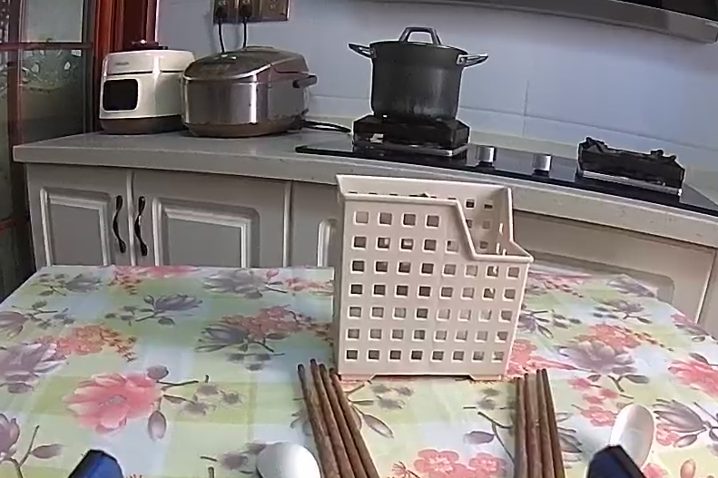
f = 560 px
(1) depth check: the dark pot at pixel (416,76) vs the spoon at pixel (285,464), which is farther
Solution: The dark pot.
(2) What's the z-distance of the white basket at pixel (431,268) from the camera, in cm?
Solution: 41.1 cm.
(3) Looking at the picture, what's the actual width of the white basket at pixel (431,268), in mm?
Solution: 146 mm.
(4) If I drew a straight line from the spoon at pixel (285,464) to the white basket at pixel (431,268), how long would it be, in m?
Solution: 0.182 m.
